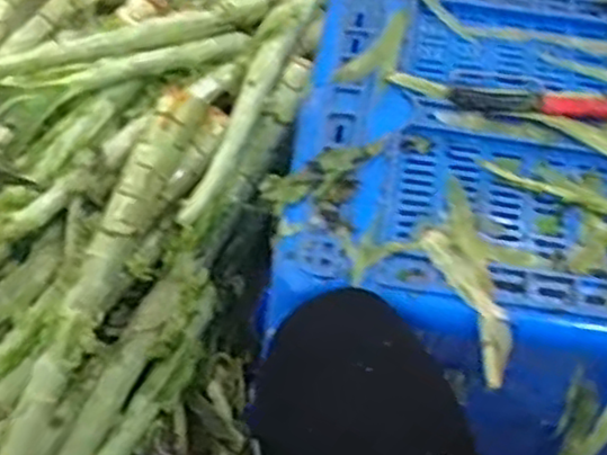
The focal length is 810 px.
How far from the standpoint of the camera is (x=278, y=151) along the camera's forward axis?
94.7 centimetres

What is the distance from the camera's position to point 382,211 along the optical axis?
2.210 feet

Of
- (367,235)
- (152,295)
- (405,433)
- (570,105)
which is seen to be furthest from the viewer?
(152,295)

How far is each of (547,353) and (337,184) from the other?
0.220 metres

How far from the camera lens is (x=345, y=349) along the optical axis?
1.807ft

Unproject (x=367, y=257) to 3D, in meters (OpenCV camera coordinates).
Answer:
(0.052, 0.024, 0.650)

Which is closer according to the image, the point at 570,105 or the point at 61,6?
the point at 570,105

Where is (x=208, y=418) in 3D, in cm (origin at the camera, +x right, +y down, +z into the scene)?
(-10.8, 21.7, 92.2)

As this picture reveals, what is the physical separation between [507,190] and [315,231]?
17.4 cm

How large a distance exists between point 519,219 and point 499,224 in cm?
2.2

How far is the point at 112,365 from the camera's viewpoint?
35.14 inches

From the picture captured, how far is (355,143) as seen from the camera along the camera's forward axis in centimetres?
71.3

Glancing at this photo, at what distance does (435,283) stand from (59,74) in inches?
21.84

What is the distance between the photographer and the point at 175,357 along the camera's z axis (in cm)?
91.4

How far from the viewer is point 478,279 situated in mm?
627

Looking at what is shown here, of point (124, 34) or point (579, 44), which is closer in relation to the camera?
point (579, 44)

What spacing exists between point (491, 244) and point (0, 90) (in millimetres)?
563

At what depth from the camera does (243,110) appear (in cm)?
91.5

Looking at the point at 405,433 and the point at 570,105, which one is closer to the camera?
the point at 405,433

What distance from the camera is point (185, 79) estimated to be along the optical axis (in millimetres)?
1018

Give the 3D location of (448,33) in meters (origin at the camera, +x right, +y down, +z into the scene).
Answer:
(0.144, -0.192, 0.794)

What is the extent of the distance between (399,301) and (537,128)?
21.9 centimetres

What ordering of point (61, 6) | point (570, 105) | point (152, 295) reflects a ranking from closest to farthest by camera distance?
point (570, 105) < point (152, 295) < point (61, 6)
